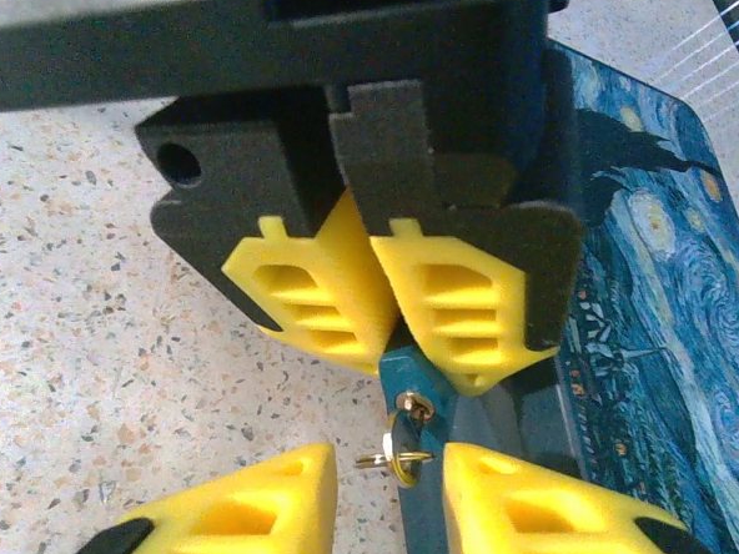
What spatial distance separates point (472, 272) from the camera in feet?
0.230

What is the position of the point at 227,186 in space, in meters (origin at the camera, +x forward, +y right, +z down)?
(0.063, -0.018, -0.012)

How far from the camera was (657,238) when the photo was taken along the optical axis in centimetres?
15.2

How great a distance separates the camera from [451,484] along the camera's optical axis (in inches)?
3.35

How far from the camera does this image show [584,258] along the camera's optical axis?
0.430 feet

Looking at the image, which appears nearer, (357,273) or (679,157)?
(357,273)

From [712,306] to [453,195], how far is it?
5.80 inches

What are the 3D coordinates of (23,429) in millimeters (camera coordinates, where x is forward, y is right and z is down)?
(123, -87, 38)

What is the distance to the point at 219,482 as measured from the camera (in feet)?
0.244

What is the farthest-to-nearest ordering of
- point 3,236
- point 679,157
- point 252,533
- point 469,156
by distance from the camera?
point 679,157 > point 3,236 > point 252,533 > point 469,156

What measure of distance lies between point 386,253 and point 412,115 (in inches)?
0.88

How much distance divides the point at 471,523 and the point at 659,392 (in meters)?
0.088

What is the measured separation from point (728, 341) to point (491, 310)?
0.409ft

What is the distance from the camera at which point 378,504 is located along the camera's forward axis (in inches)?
6.27

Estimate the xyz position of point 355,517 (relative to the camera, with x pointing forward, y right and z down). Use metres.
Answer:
(0.154, -0.005, 0.077)

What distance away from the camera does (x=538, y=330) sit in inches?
2.93

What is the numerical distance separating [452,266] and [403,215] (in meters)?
0.017

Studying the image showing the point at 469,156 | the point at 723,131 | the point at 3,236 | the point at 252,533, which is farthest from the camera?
the point at 723,131

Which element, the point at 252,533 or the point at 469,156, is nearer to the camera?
the point at 469,156

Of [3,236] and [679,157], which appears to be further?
[679,157]

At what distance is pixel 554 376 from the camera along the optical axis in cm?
11.2

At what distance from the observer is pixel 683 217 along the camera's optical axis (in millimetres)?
165

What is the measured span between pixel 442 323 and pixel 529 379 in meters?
0.049
